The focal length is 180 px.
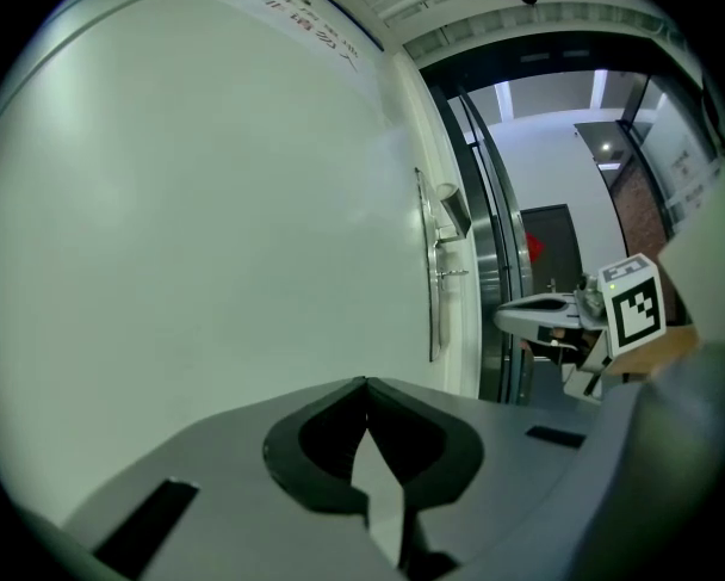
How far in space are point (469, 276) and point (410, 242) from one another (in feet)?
0.643

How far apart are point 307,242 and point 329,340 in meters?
0.067

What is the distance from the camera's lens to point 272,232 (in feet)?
0.303

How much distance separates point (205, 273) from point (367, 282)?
0.391ft

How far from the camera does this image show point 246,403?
2.84 inches

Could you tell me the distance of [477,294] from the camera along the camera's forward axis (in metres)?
0.361

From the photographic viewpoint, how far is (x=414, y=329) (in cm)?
22.1

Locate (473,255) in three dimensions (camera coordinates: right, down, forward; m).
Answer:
(0.255, -0.078, 0.367)

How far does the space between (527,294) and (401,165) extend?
58.1cm

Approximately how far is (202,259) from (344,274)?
0.302 ft

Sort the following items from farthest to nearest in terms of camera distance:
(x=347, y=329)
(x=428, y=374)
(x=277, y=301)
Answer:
(x=428, y=374) → (x=347, y=329) → (x=277, y=301)

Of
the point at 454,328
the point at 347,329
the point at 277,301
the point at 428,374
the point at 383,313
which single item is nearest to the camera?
the point at 277,301

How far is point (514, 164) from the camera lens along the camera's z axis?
7.234ft

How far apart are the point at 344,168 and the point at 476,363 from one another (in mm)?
431

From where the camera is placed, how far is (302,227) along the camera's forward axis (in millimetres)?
109

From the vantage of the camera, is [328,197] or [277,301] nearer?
[277,301]

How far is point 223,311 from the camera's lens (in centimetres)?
7.0

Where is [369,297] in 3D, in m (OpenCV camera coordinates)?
(0.006, 0.006, 0.157)

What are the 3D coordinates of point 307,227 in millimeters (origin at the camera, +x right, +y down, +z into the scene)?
(-37, -42, 112)

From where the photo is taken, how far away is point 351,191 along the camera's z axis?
148 millimetres

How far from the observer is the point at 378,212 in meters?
0.179

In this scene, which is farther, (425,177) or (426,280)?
(425,177)
